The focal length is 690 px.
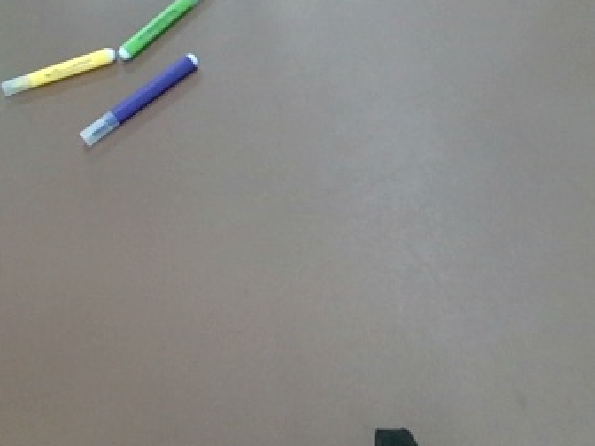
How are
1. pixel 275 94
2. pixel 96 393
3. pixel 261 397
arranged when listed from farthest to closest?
pixel 275 94 → pixel 96 393 → pixel 261 397

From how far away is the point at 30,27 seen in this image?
0.79m

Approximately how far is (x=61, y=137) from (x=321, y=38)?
0.26 metres

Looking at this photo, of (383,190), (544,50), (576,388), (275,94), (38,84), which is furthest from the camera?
(38,84)

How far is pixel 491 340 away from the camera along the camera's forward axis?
0.40m

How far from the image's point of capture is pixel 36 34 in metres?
0.78

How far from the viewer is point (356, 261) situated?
0.46 meters

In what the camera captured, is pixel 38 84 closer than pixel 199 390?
No

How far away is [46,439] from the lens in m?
0.43

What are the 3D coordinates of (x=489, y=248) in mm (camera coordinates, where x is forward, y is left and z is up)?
(438, -117, -15)

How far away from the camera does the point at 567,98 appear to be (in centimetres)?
50.0

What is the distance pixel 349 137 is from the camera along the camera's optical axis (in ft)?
1.74

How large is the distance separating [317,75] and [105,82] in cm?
22.7

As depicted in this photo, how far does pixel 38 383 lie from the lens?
17.98 inches

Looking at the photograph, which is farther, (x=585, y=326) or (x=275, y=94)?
(x=275, y=94)

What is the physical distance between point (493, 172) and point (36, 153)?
40.9 centimetres

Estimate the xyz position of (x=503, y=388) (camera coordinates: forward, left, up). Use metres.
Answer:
(0.381, -0.108, -0.087)

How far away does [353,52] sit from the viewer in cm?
59.6

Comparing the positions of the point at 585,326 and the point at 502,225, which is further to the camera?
the point at 502,225

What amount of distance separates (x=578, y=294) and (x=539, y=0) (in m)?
0.28

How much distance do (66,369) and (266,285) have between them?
0.488 ft

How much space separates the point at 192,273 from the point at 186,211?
6.1cm

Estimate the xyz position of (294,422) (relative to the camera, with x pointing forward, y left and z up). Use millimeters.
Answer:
(396, 2, -113)
